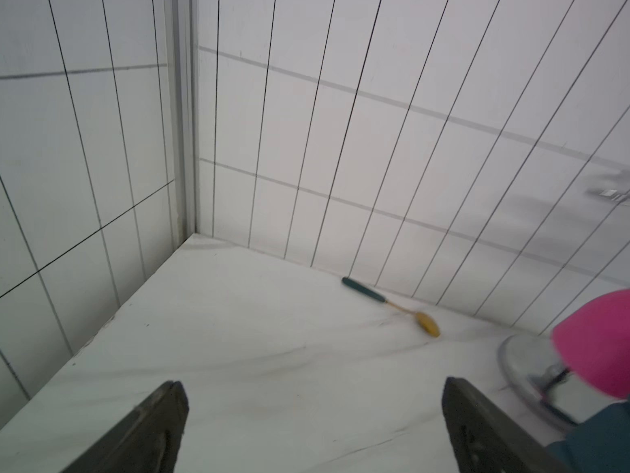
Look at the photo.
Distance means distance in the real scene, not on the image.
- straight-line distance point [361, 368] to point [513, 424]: 34 cm
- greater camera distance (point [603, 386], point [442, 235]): point [442, 235]
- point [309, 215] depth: 52 cm
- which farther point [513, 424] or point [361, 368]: point [361, 368]
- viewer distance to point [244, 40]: 39 cm
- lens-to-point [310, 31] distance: 38 cm
